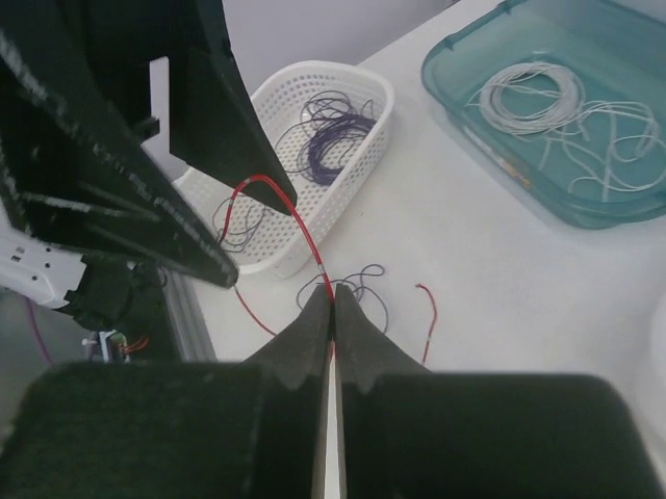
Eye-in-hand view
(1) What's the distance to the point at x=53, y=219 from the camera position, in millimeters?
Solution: It's about 155 mm away.
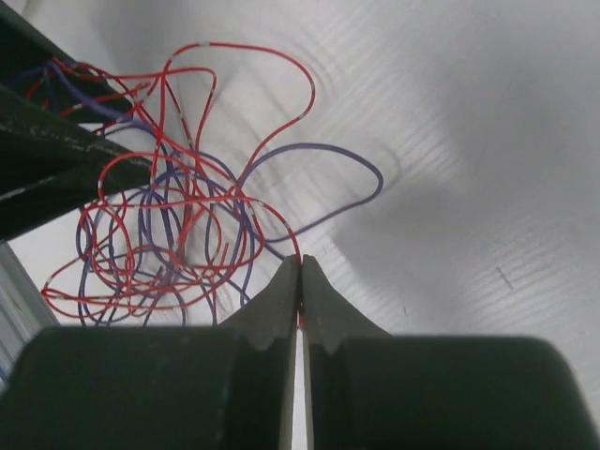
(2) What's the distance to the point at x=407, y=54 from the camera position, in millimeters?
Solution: It's about 147 mm away.
